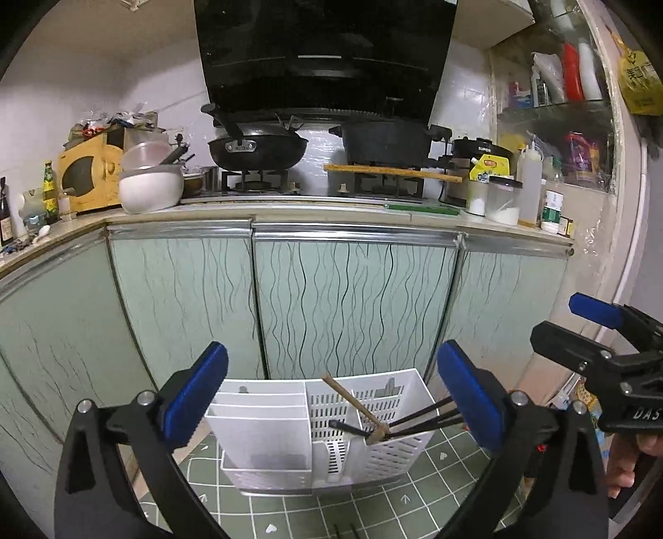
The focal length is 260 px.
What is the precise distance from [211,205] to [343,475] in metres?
0.591

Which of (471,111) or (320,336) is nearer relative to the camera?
(320,336)

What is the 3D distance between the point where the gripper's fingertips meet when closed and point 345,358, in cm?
53.4

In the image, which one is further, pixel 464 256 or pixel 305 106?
pixel 305 106

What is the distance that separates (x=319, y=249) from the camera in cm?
52.3

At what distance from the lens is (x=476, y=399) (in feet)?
0.241

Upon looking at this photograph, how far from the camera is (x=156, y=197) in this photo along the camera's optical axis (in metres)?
0.488

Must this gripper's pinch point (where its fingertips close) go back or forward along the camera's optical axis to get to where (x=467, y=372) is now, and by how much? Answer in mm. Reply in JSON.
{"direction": "back", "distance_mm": 46}

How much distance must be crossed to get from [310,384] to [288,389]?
28 millimetres

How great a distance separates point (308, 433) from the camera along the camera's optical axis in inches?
8.22

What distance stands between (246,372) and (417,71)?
1143 mm

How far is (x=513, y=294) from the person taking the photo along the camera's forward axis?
1.809ft

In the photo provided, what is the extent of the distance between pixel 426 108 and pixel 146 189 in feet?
3.218

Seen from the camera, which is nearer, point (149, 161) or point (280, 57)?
point (149, 161)

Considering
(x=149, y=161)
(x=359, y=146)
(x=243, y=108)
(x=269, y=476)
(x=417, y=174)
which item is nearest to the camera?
(x=269, y=476)

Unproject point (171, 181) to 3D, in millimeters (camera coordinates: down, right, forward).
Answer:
(-230, -395, 513)

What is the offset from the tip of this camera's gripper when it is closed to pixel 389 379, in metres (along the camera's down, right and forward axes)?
(0.093, 0.071, 0.156)

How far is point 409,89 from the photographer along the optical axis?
0.734 meters

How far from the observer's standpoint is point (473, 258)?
20.15 inches

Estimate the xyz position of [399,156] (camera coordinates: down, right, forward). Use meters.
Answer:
(-0.336, 0.196, 0.654)

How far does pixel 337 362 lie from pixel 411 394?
36.9 centimetres

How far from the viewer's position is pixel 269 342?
2.008 feet

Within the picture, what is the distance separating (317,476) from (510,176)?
0.921 m

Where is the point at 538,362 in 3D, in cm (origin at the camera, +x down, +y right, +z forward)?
(30.4, 71.7, 62.4)

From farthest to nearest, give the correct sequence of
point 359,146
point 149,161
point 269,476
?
point 359,146, point 149,161, point 269,476

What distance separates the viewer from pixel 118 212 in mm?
525

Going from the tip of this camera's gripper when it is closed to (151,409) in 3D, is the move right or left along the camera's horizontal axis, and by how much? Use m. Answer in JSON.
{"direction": "left", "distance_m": 0.058}
